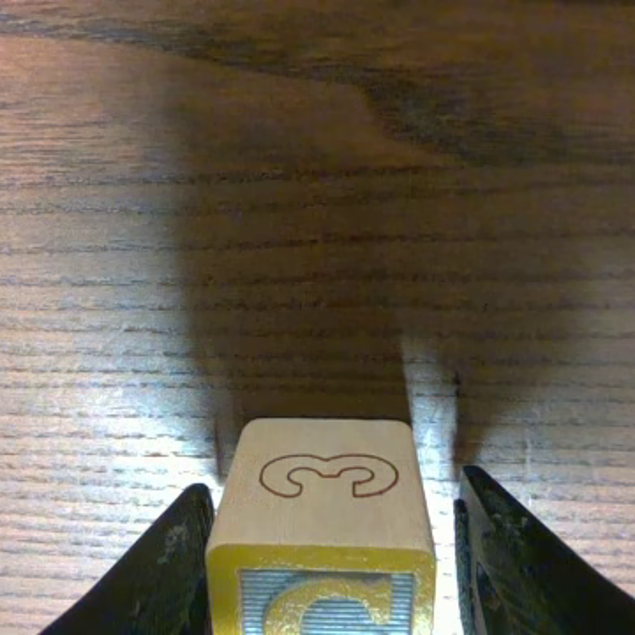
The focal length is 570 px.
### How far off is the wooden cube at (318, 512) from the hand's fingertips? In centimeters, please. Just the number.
1.8

